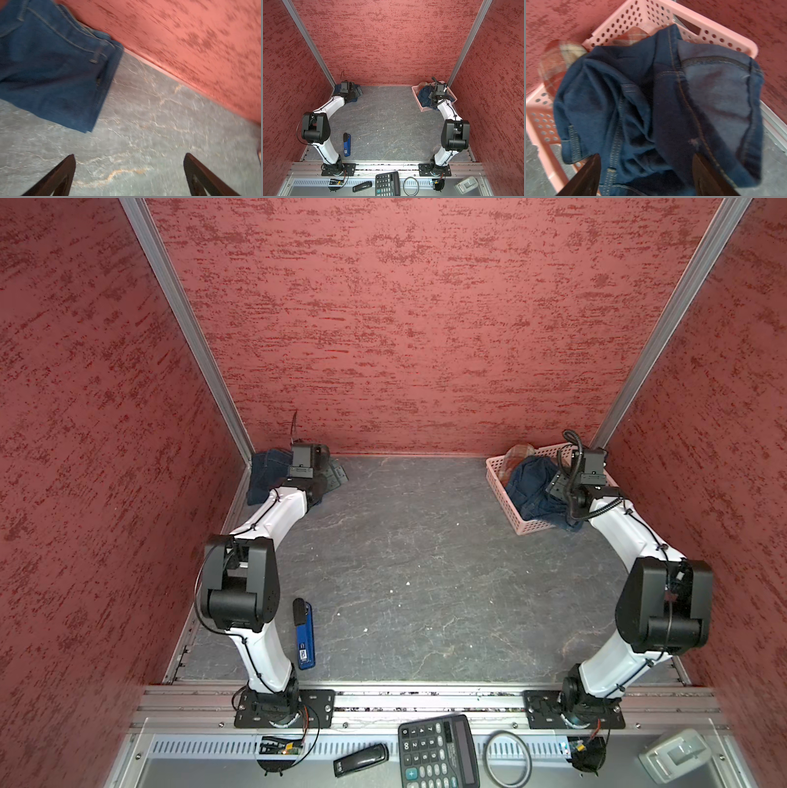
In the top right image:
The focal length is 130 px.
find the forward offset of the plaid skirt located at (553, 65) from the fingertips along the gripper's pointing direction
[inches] roughly 5.6 in
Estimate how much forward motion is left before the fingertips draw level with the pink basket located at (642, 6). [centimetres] roughly 28.7 cm
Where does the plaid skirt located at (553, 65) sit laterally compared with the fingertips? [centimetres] left: 14.7 cm
